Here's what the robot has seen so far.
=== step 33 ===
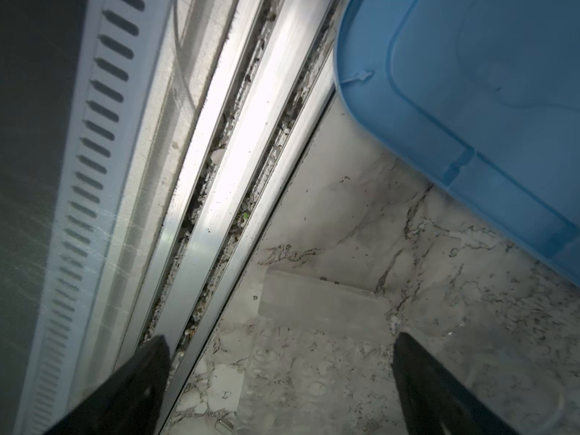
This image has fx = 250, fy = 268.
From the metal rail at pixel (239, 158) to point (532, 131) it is 14.9 cm.
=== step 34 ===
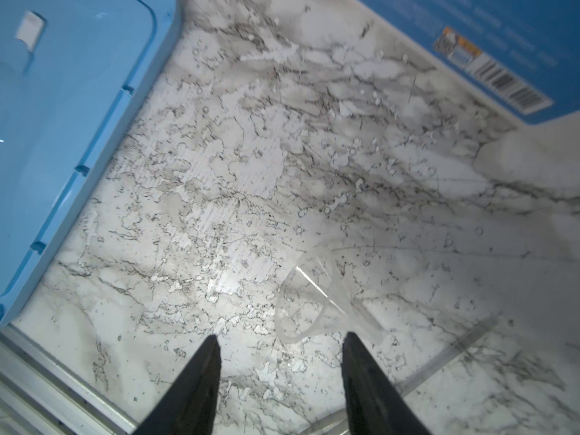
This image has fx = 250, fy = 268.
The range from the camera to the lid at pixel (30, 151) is 20.2 cm.
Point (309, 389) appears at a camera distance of 20.1 cm.
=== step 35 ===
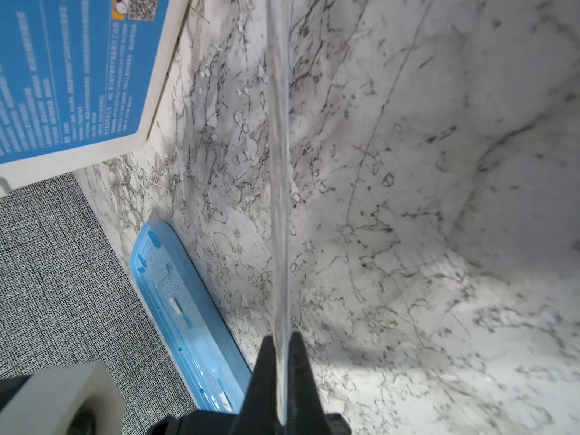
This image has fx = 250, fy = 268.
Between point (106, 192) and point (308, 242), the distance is 43.8 cm.
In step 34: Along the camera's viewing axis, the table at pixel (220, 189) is 20.1 cm out.
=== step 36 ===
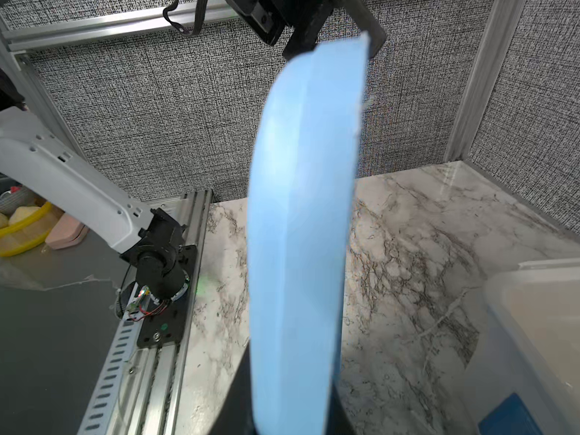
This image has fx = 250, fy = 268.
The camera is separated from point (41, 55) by 46.7 cm.
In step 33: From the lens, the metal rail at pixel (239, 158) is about 14.1 cm away.
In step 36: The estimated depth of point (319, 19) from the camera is 18.8 cm.
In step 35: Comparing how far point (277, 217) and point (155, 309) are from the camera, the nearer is point (277, 217).
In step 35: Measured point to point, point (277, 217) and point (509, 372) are 11.3 cm apart.
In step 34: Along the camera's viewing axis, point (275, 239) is 19.9 cm out.
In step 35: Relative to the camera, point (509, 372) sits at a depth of 9.5 cm.
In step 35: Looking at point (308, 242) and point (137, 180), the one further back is point (137, 180).
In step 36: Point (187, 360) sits 36.7 cm from the camera.
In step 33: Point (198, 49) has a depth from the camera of 11.9 cm.
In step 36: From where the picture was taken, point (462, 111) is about 69.6 cm away.
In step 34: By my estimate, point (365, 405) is 7.3 cm from the camera.
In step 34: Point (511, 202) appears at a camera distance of 18.9 cm.
